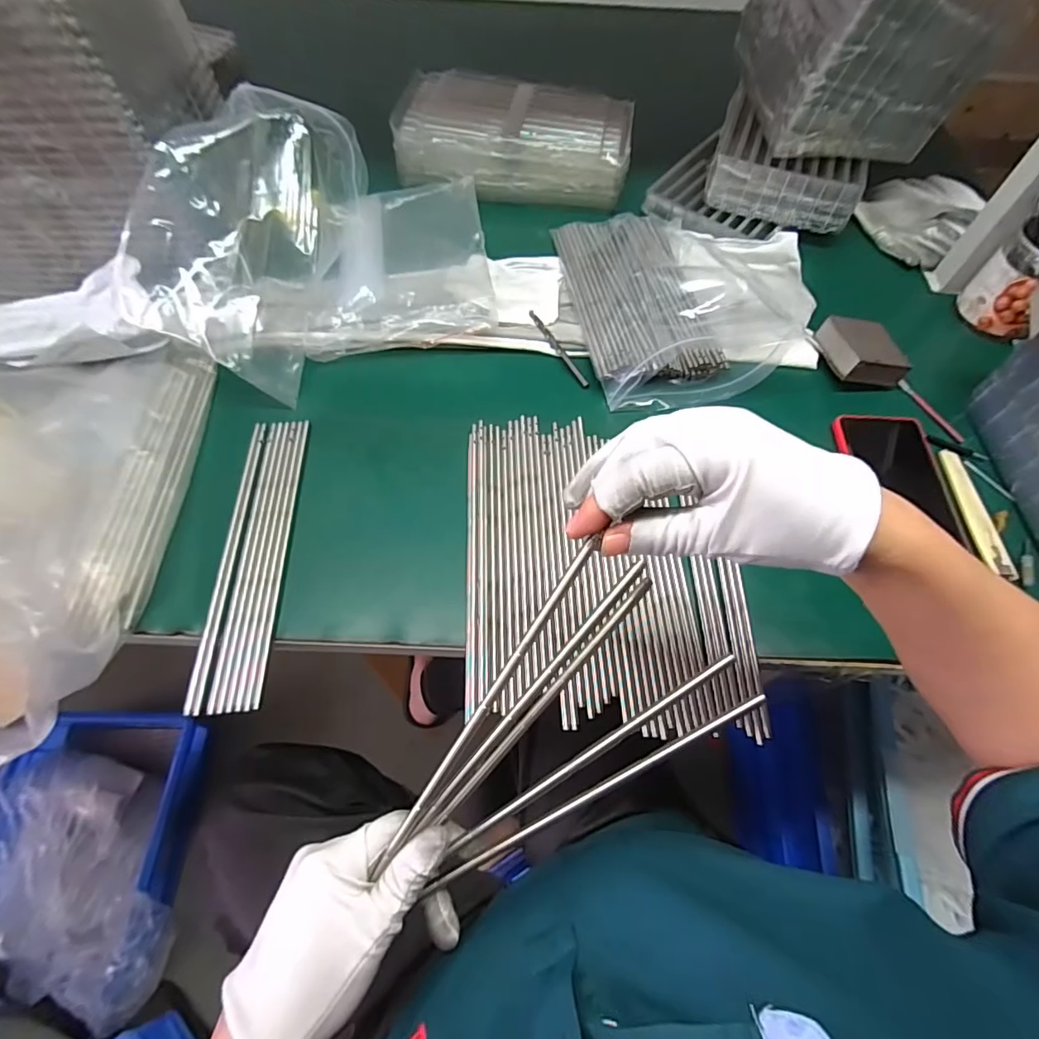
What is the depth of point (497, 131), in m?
0.623
